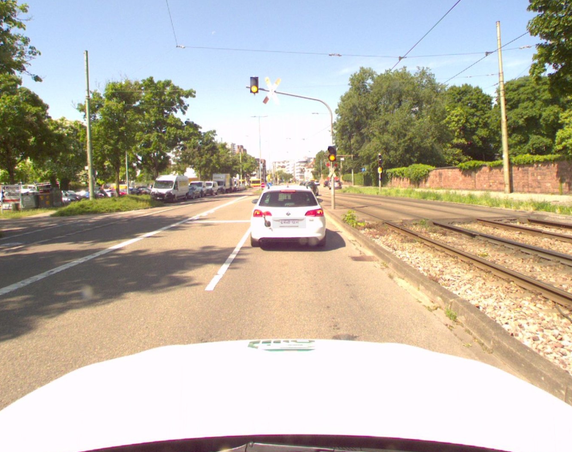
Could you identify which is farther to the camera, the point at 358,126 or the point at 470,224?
the point at 358,126

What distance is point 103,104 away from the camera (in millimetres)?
29288

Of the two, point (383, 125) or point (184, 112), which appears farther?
point (383, 125)

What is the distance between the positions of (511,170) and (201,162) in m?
43.8

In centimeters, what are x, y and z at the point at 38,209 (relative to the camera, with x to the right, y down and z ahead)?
(-1957, -132, 3216)

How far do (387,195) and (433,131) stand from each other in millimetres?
28233

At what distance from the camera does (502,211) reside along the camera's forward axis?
15.9 meters

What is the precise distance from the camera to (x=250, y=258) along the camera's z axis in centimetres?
843

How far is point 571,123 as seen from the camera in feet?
249

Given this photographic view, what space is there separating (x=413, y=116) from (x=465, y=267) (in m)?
53.8

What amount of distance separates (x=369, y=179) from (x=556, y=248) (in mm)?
63606

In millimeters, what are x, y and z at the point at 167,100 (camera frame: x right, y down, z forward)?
(-11375, -11946, 38429)

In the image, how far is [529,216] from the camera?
46.9 feet

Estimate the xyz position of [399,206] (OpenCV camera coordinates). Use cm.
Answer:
(551, -99, 2029)

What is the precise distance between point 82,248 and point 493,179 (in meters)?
27.6

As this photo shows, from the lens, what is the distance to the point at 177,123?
37766mm

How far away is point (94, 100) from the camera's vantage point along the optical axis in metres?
30.2

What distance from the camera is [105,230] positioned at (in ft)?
48.2

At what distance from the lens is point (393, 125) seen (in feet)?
181

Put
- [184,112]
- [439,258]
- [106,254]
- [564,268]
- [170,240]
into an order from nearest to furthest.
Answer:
[564,268]
[439,258]
[106,254]
[170,240]
[184,112]

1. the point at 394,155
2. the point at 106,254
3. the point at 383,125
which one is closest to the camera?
the point at 106,254

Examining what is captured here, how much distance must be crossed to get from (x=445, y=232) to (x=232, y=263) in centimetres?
699

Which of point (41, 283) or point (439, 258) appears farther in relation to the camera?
point (439, 258)
